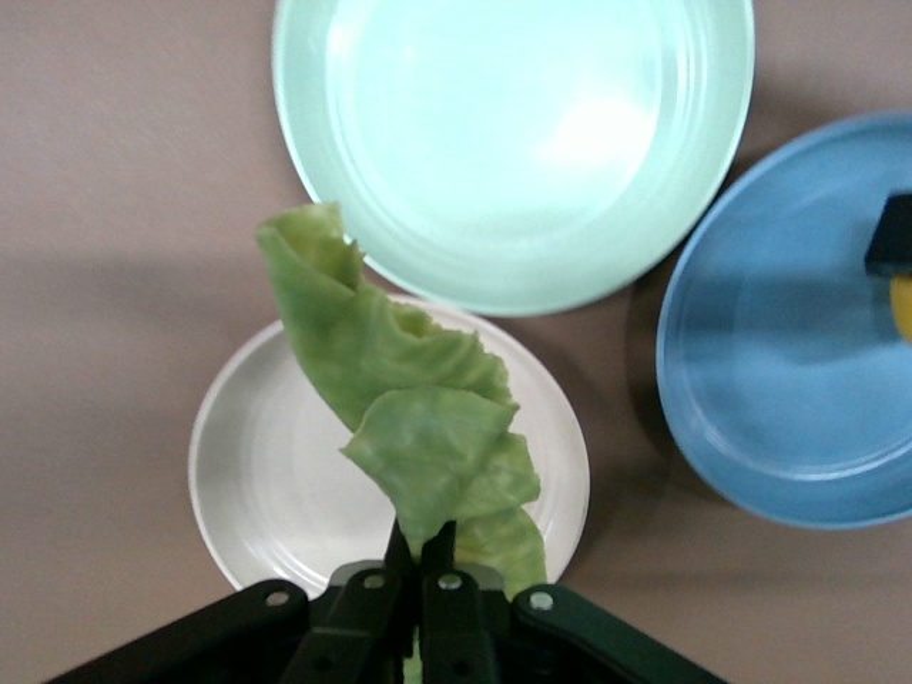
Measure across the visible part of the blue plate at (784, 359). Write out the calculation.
Physical size: about 17.9 cm
Opposite edges: (784, 147), (784, 522)
Size in pixels = 522 - 147 = 375 px
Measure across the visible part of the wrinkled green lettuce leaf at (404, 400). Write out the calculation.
Physical size: about 4.0 cm
Opposite edges: (349, 429), (494, 356)
Size in pixels = sqrt((494 - 349)^2 + (429 - 356)^2) = 162 px
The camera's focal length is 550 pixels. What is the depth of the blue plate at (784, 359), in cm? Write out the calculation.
Depth = focal length * physical size / size in pixels = 550 * 17.9 / 375 = 26.3 cm
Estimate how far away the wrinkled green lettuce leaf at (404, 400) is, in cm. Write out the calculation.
Depth = focal length * physical size / size in pixels = 550 * 4.0 / 162 = 13.6 cm
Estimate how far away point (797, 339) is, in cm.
27.5
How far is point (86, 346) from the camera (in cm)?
28.1
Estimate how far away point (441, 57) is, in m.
0.240
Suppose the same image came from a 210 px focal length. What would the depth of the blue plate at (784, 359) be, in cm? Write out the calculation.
Depth = focal length * physical size / size in pixels = 210 * 17.9 / 375 = 10.0 cm
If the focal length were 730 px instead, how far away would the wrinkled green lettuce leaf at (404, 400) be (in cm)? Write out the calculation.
Depth = focal length * physical size / size in pixels = 730 * 4.0 / 162 = 18.0 cm
